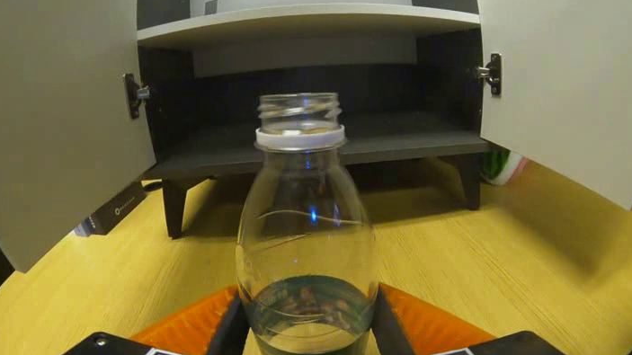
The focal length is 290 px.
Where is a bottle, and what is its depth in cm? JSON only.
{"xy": [305, 248], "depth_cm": 9.8}
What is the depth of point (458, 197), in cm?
43.8
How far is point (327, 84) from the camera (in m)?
0.538
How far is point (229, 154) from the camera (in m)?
0.355
